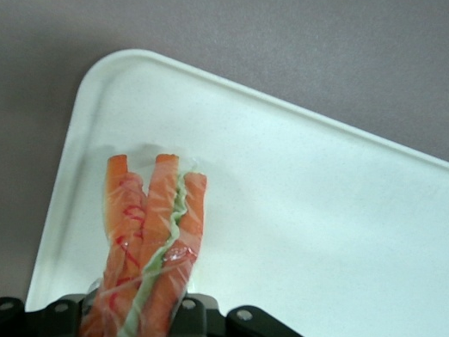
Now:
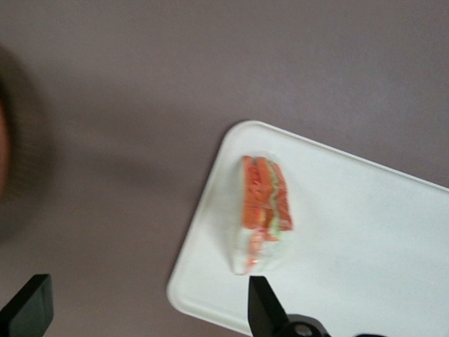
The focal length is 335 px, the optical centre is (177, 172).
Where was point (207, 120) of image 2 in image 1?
[50, 52]
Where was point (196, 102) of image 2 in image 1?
[22, 12]
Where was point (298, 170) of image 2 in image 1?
[232, 151]
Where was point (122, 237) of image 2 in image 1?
out of view
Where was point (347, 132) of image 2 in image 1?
[322, 77]
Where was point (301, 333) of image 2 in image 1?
on the gripper
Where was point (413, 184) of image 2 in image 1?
[433, 173]
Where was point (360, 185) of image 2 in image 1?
[343, 176]
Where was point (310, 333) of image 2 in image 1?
on the gripper
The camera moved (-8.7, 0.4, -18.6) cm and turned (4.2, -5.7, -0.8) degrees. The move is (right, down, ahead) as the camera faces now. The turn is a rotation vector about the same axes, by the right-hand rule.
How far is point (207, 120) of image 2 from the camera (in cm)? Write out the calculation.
Same point in image 1: (50, 52)
Lens distortion: small
Corrected for the turn = (50, 52) rotated by (-4.2, 5.7, 0.8) degrees = (91, 81)
Parallax in x = 91 − 207 = -116 px
Pixels from centre = 91 − 177 = -86 px
Depth = (focal length × move right − pixels from centre × move ahead) / parallax = (335 × (-8.7) − (-86) × (-18.6)) / (-116) = (-2914.5 − 1599.6) / (-116) = -4514.1 / (-116) = 38.9 cm
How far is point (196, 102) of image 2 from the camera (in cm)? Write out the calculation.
Same point in image 1: (22, 12)
Lens distortion: small
Corrected for the turn = (22, 12) rotated by (-4.2, 5.7, 0.8) degrees = (67, 45)
Parallax in x = 67 − 196 = -129 px
Pixels from centre = 67 − 177 = -110 px
Depth = (focal length × move right − pixels from centre × move ahead) / parallax = (335 × (-8.7) − (-110) × (-18.6)) / (-129) = (-2914.5 − 2046) / (-129) = -4960.5 / (-129) = 38.5 cm
